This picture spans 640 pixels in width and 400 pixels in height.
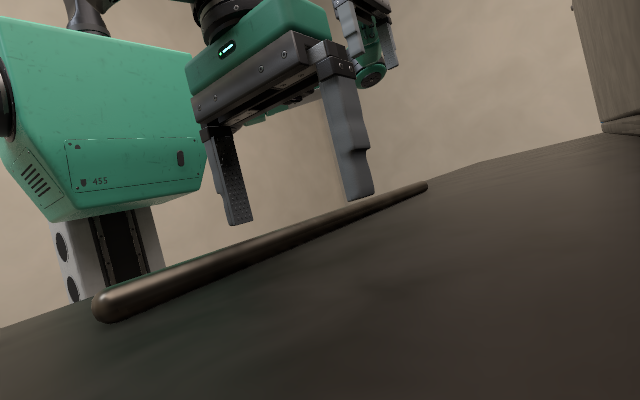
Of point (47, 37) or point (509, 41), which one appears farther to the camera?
point (509, 41)

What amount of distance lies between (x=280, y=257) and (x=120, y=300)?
0.104m

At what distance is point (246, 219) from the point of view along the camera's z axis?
28.2 cm

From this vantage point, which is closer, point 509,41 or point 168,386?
point 168,386

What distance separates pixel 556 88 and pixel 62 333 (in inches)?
115.44

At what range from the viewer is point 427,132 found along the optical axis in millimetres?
2915

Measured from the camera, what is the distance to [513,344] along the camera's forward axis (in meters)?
0.064

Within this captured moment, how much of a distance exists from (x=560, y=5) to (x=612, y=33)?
2366mm

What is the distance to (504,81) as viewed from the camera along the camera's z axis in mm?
2509

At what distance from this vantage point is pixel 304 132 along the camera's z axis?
325.3 centimetres

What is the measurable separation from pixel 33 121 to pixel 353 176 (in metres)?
0.544

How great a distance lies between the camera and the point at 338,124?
0.648 ft

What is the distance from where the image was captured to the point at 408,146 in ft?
9.968

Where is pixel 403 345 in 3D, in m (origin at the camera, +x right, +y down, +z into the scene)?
(0.019, 0.033, 0.074)

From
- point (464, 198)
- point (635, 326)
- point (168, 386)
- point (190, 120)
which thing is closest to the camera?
point (635, 326)

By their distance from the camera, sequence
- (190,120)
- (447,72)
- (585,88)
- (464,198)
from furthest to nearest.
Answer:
(447,72) > (585,88) > (190,120) > (464,198)

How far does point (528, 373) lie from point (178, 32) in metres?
2.803

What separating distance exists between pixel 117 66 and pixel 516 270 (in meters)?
0.708

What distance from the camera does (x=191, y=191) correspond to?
70.4 centimetres

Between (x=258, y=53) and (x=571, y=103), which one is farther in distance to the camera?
(x=571, y=103)

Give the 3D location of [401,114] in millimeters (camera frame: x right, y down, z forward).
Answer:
(742, -779, 3027)

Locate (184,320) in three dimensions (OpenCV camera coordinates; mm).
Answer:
(-57, 51, 139)

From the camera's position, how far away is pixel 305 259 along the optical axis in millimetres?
207
